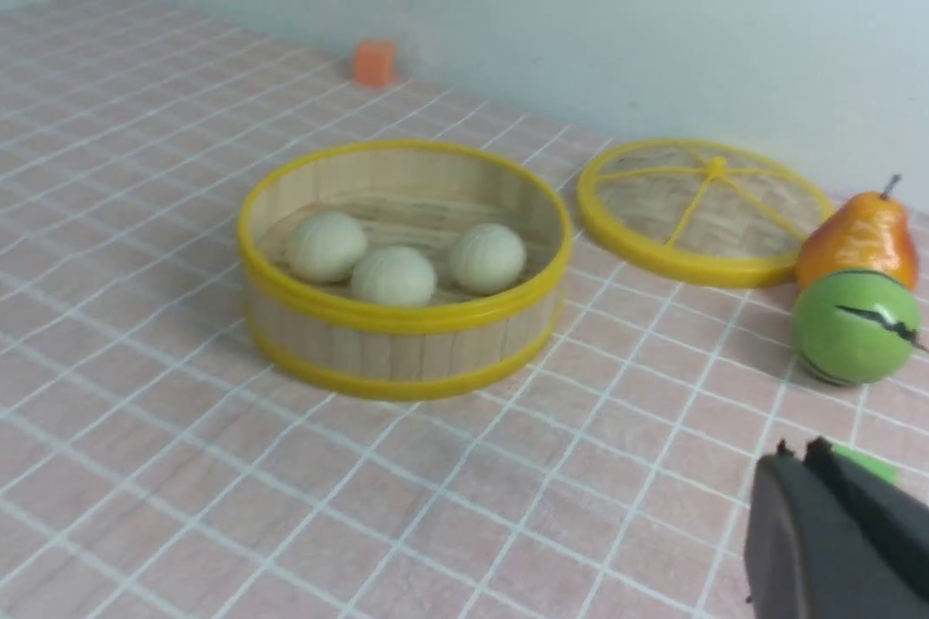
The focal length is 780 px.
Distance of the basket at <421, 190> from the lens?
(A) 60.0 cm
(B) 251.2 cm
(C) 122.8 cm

A

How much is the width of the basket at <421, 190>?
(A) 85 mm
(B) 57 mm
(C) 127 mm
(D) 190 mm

D

